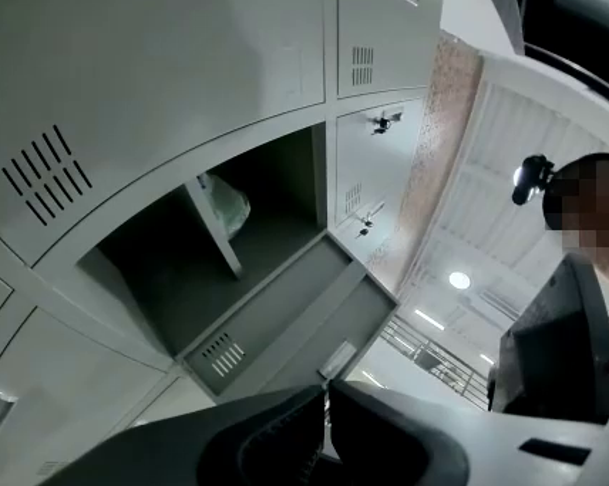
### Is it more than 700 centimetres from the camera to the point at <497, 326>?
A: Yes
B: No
B

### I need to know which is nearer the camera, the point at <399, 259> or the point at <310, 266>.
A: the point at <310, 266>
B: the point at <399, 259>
A

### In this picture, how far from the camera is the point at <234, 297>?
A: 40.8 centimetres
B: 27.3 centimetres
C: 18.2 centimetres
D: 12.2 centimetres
A

